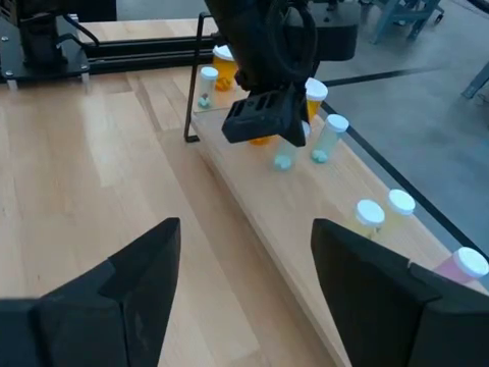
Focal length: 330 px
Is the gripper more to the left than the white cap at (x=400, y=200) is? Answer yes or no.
yes
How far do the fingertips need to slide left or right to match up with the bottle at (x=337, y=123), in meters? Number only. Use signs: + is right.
+0.137
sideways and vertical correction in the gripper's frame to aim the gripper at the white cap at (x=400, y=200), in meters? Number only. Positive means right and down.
(+0.173, +0.078)
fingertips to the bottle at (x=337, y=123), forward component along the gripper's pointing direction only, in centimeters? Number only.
29.5
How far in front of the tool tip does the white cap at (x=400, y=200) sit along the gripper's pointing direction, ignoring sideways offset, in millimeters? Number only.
198
